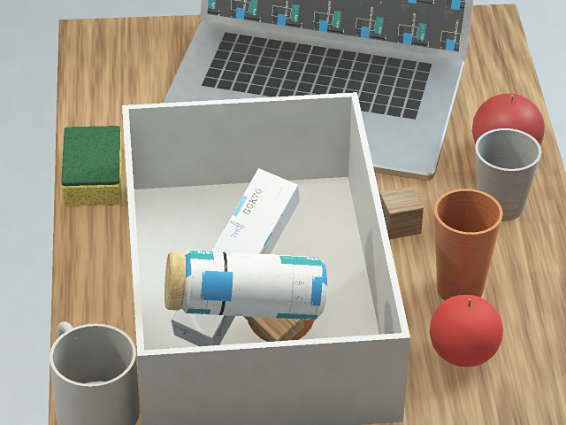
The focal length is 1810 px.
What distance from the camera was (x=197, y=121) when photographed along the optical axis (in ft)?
6.583

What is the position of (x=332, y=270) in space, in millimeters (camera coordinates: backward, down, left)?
(-1967, 63, -54)

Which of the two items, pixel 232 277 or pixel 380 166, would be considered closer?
pixel 232 277

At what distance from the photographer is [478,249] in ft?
6.130

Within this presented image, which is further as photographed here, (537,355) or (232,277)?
(537,355)

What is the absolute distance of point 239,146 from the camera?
6.681 feet

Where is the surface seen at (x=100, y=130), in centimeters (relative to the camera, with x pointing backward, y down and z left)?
(-208.8, -9.4, 21.0)

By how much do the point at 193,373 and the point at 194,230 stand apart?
311 mm

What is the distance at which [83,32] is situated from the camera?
7.516 feet

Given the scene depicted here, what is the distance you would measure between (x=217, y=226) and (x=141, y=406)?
0.321m

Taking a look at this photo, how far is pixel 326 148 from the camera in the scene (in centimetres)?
205.1

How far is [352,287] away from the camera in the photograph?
194.8 cm

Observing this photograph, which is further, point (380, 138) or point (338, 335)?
point (380, 138)

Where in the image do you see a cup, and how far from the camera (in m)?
(507,167), 2.050 m

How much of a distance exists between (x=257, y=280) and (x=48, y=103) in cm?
188.5

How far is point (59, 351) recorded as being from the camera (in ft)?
5.841

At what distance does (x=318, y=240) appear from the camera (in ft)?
6.570

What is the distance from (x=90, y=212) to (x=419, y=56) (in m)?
0.477
